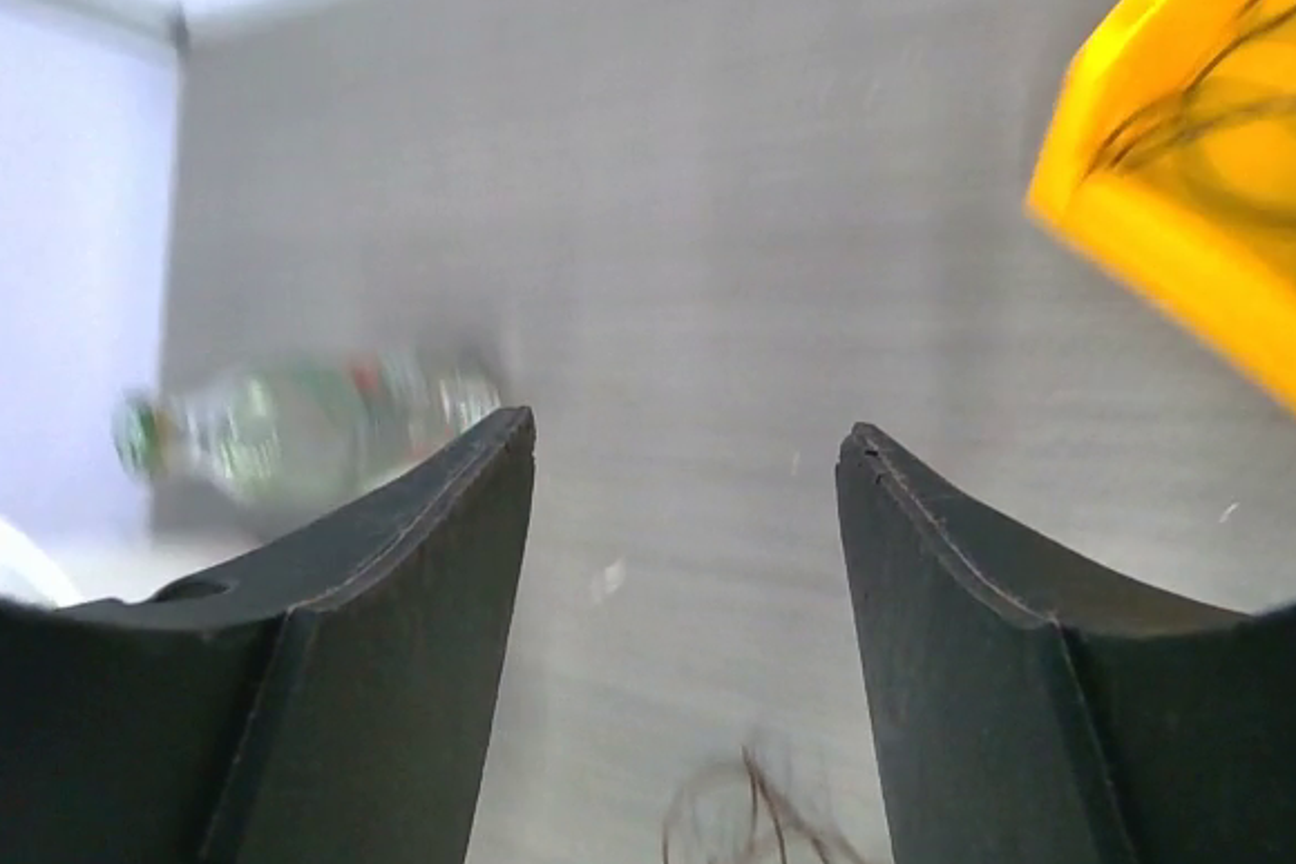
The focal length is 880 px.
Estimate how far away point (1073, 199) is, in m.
0.271
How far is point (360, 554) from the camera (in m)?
0.087
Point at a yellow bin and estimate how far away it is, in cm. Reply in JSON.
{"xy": [1223, 161], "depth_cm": 28.1}
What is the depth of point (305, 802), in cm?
6.8
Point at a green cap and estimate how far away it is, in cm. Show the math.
Pixel: (137, 418)
Opposite edges: (137, 396), (137, 476)
Apparent size = 476 − 396 = 80 px
Real size ≈ 3.0 cm
Distance from the camera = focal length × real size ÷ apparent size = 880 × 3.0 ÷ 80 = 33.0 cm
